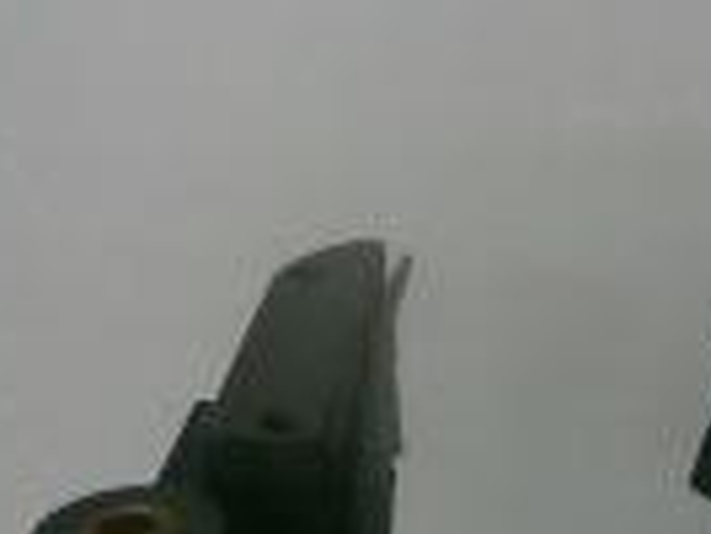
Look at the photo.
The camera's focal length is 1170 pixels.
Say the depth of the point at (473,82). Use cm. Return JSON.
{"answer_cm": 19.2}
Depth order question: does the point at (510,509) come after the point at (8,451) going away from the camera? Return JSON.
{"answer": false}
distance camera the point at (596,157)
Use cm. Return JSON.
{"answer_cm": 17.4}
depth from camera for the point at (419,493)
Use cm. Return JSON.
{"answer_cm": 15.3}
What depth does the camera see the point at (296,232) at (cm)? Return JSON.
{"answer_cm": 18.9}
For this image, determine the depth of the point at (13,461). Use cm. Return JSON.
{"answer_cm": 18.4}
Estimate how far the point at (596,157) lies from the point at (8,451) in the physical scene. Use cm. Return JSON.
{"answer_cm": 10.2}
